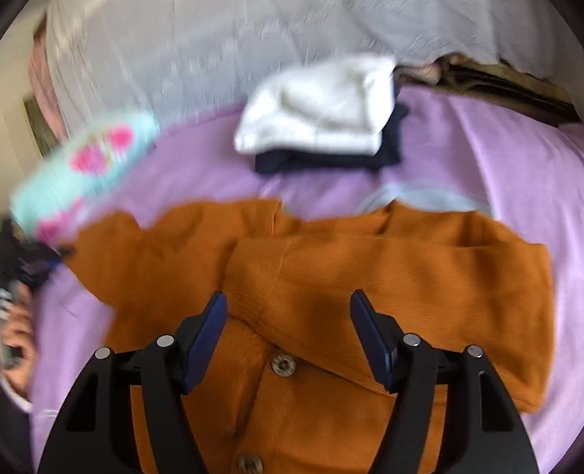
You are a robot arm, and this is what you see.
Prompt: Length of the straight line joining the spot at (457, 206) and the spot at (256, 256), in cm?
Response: 17.3 cm

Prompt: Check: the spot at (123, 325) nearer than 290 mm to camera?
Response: yep

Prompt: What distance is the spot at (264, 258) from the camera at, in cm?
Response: 15.3 cm

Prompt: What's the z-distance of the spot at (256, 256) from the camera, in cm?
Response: 15.5 cm

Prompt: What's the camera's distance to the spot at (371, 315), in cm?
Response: 8.8 cm

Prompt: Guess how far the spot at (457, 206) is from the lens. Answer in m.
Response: 0.166 m

